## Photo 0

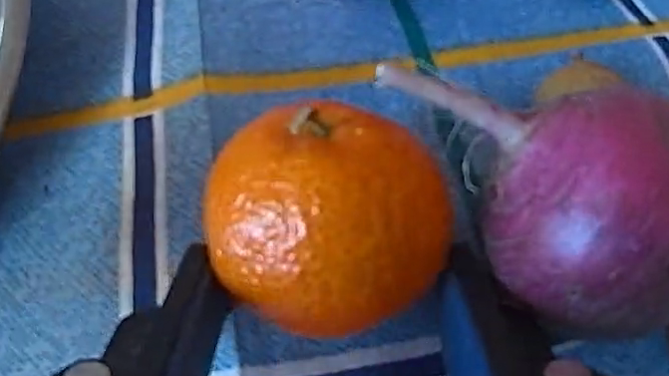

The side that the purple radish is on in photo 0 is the right.
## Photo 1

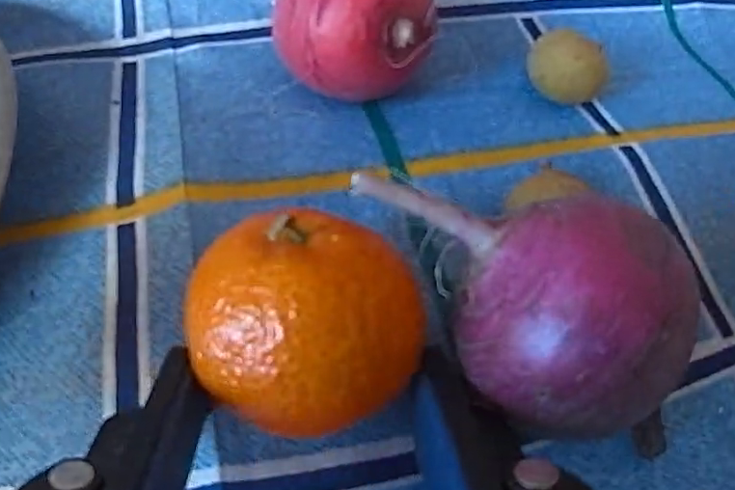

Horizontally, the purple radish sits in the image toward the right.
